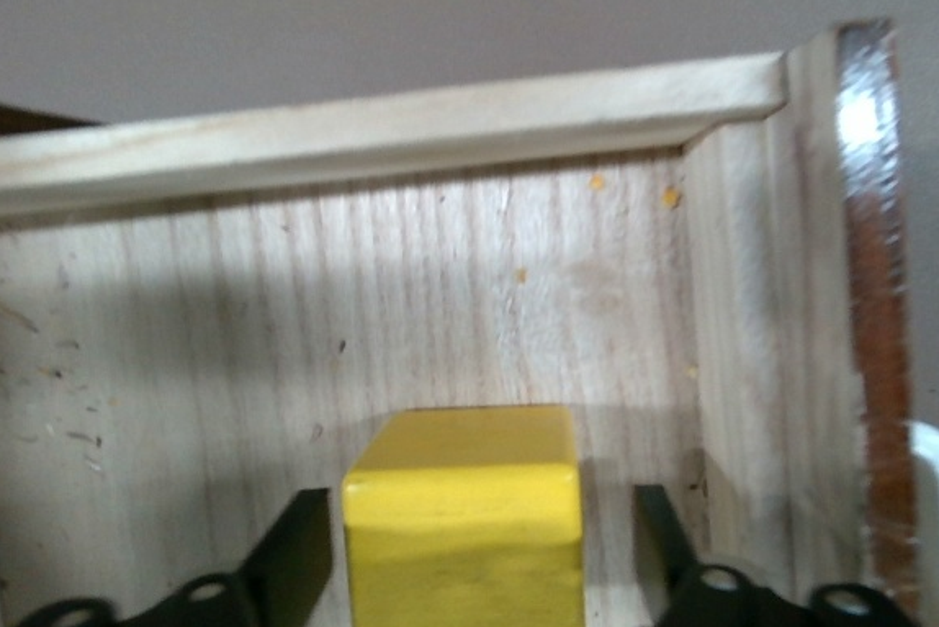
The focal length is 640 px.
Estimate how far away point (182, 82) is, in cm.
28.4
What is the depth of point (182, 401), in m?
0.178
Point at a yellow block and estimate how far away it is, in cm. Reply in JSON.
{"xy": [460, 500], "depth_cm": 12.8}
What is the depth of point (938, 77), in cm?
25.1
